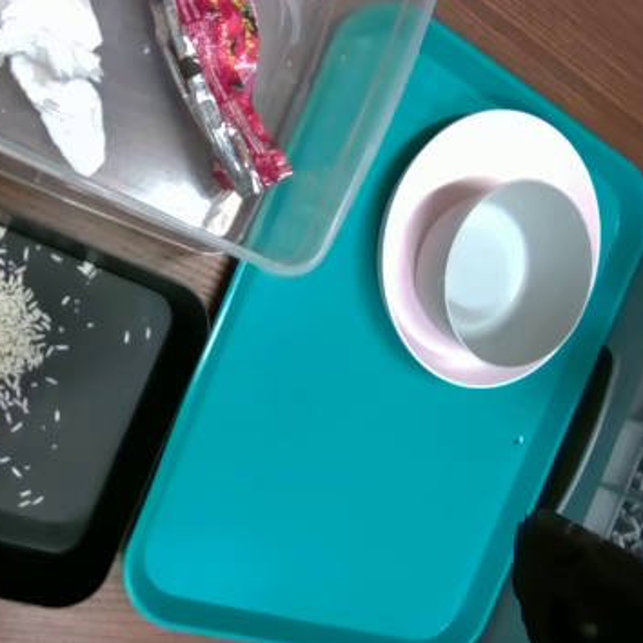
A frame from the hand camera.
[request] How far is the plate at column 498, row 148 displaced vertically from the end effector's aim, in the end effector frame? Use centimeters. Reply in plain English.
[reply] The up/down offset of the plate at column 498, row 148 from the tool axis, in the gripper's own frame, is 0.5 centimeters up.
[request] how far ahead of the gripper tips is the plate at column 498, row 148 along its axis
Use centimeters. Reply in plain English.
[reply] Along where the gripper points, the separation between its tips and the plate at column 498, row 148 is 34.0 centimeters.
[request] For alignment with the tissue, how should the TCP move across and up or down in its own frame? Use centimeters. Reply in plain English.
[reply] The sideways and vertical offset from the gripper's axis to the tissue is 8.9 centimeters to the left and 7.5 centimeters up.
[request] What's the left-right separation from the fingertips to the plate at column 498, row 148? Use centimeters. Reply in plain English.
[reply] The horizontal offset in the image from the tool tip to the plate at column 498, row 148 is 17.7 centimeters to the right.
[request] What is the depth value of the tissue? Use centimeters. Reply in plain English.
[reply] The z-distance from the camera to the tissue is 25.7 centimeters.
